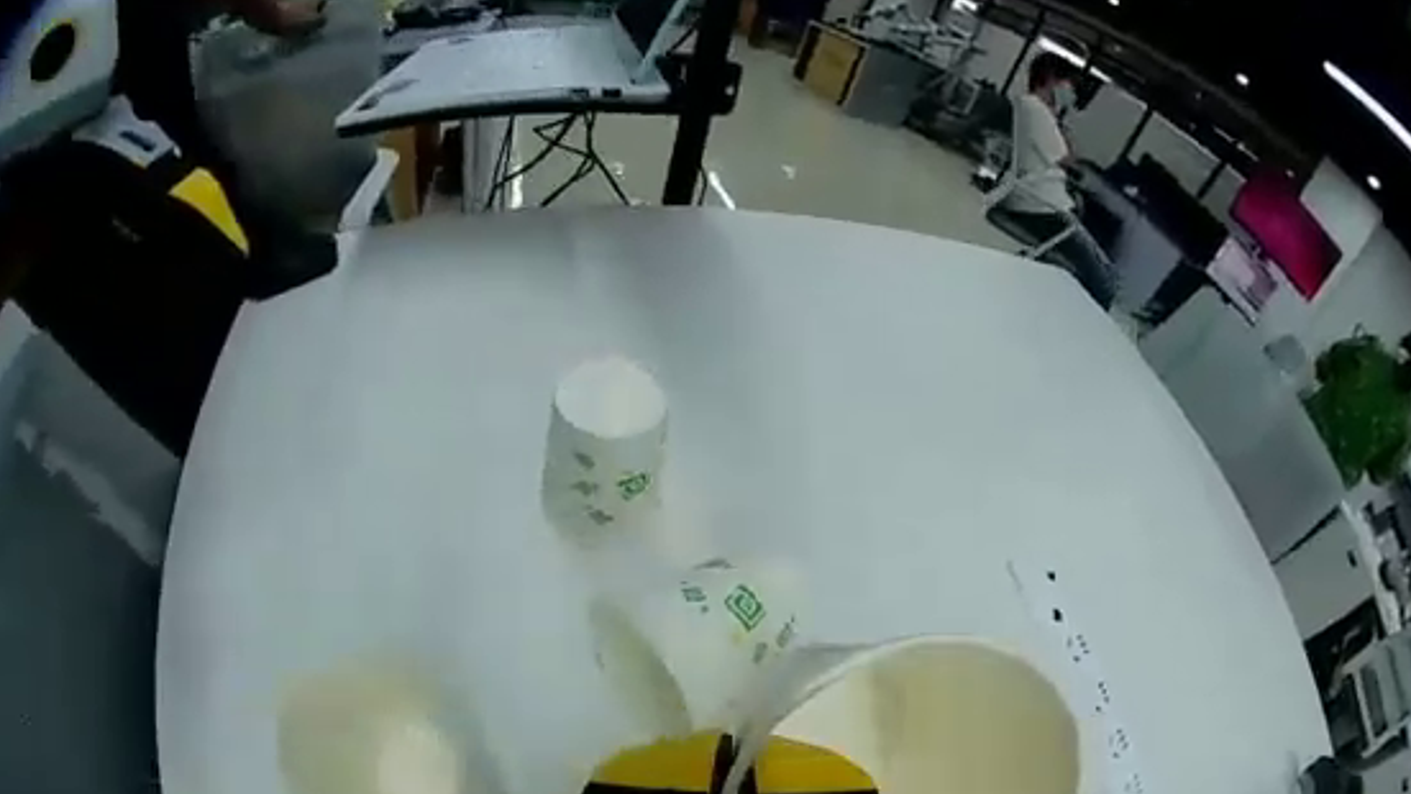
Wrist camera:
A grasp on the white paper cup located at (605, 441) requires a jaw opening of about 55 millimetres.
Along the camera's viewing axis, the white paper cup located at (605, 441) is 234 millimetres out.
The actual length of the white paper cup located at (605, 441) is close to 95 millimetres.
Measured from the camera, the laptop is 390 millimetres away.
